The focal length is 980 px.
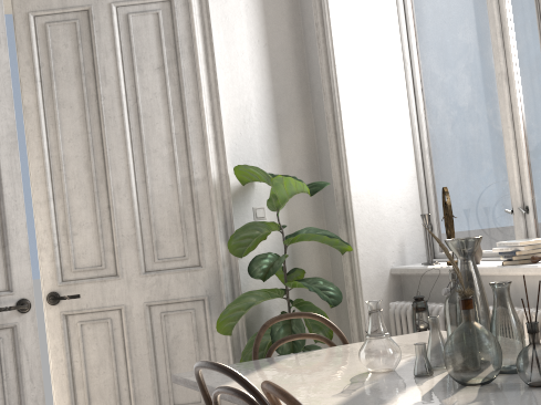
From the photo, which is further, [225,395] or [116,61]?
[116,61]

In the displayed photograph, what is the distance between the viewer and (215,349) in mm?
5721

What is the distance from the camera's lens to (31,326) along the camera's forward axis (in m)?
5.29

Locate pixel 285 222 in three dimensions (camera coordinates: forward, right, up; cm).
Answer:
(591, 9, -12)

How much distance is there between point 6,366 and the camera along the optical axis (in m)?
5.25

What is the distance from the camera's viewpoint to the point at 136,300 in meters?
5.73

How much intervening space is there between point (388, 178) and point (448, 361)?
127 inches

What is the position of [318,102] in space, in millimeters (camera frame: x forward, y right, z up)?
(5950, 288, 608)

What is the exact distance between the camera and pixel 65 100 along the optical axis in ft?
18.9

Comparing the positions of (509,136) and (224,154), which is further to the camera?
(224,154)

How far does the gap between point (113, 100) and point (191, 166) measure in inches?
23.9

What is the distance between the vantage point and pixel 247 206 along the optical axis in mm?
5818

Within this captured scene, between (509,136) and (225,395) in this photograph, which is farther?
(509,136)

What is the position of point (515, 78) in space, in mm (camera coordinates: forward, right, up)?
(5008, 1243, 634)

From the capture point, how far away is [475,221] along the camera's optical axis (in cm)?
546

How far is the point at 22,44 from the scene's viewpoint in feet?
18.9

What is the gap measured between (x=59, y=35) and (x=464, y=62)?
2.36 metres

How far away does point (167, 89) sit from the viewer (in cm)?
577

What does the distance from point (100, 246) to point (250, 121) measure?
1.16 metres

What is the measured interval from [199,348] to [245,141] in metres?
1.25

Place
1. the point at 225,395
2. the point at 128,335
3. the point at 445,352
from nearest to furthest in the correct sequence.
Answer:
1. the point at 445,352
2. the point at 225,395
3. the point at 128,335

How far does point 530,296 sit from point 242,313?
1.62 meters

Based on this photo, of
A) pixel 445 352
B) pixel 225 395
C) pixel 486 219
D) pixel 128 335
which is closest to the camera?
pixel 445 352
